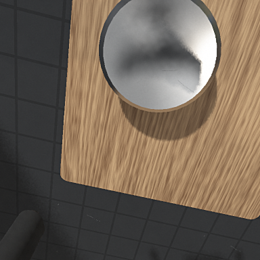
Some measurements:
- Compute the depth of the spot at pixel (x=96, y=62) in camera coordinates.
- 20.1 cm from the camera.
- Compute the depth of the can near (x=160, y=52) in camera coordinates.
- 15.8 cm from the camera.
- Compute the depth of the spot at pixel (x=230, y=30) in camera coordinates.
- 17.8 cm from the camera.
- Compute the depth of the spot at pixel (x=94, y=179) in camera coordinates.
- 25.6 cm from the camera.
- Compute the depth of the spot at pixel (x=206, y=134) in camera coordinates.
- 21.8 cm from the camera.
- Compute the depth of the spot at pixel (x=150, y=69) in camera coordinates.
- 16.3 cm from the camera.
